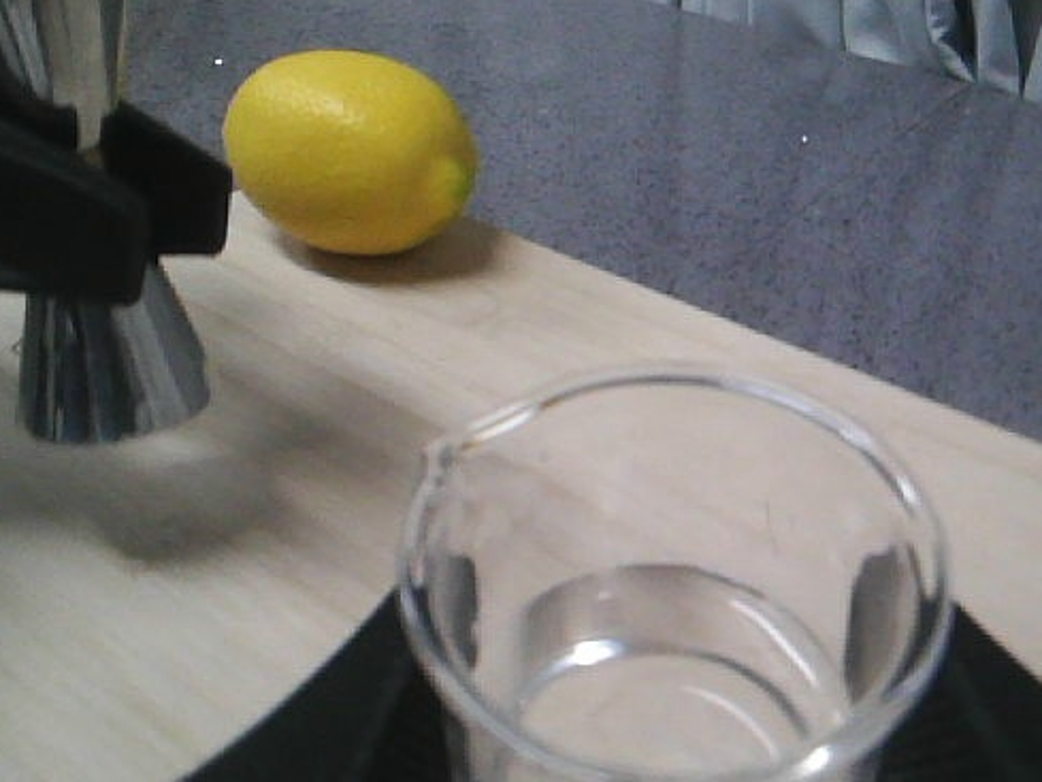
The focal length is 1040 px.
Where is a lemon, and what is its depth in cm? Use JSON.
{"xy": [352, 148], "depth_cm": 31.7}
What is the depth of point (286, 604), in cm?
23.1
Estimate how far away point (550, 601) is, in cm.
12.4
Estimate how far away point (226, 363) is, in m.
0.301
